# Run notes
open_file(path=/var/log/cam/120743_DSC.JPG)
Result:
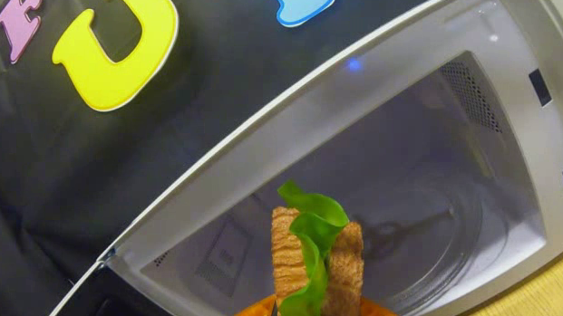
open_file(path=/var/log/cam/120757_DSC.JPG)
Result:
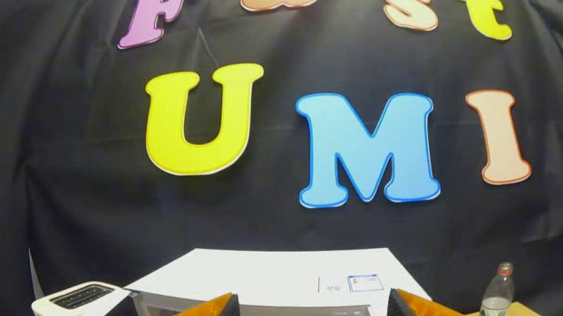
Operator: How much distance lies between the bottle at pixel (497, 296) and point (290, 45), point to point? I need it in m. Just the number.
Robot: 0.804
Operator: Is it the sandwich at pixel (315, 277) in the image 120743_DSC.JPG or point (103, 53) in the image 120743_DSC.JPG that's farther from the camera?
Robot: point (103, 53) in the image 120743_DSC.JPG
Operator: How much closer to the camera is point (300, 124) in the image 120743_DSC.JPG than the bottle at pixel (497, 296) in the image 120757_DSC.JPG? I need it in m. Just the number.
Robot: 0.238
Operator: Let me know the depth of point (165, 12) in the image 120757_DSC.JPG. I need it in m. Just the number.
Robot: 0.773
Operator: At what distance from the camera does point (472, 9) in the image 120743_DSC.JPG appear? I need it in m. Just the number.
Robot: 0.096
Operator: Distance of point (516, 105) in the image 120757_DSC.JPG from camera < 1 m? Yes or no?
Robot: yes
